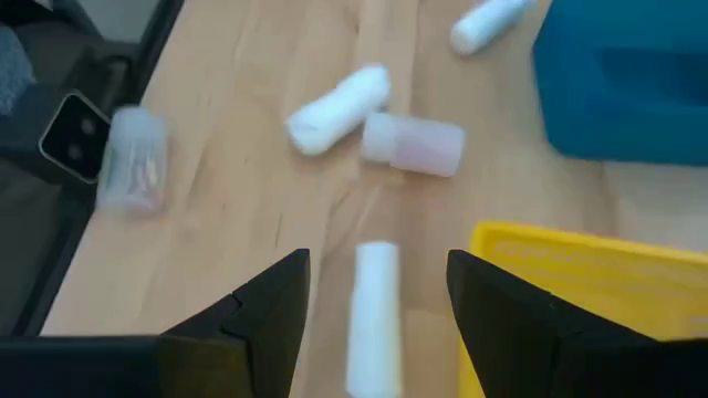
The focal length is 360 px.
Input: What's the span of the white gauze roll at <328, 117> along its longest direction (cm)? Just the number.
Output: 8
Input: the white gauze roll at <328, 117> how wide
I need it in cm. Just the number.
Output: 3
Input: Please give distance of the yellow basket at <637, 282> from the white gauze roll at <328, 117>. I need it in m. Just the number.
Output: 0.20
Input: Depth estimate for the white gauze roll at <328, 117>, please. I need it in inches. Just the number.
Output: 9
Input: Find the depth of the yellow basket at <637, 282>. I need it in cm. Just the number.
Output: 19
